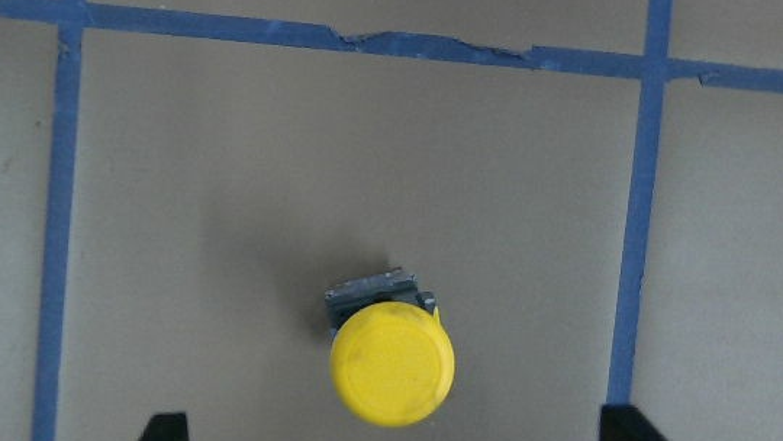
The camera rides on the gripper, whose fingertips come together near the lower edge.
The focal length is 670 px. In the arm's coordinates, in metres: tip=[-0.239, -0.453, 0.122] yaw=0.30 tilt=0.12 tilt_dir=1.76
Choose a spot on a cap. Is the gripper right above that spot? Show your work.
Cap: at (392, 361)
Where the gripper would land: (376, 371)
Error right in the image ~ 0.005 m
Error up in the image ~ 0.003 m
Image right, in the arm's axes = (cos(yaw), sin(yaw)) = (cos(0.30), sin(0.30)) = (0.955, 0.296)
Image up, in the arm's axes = (-sin(yaw), cos(yaw)) = (-0.296, 0.955)
Move = error right * image right + error up * image up = 0.005 * (0.955, 0.296) + 0.003 * (-0.296, 0.955) = (0.004, 0.004) m
Target = tip + move = (-0.239, -0.453) + (0.004, 0.004) = (-0.235, -0.449) m
Distance to move = sqrt(0.004**2 + 0.004**2) = 0.006 m
Lined up (within 0.02 m)? 0.006 < 0.02, so yes
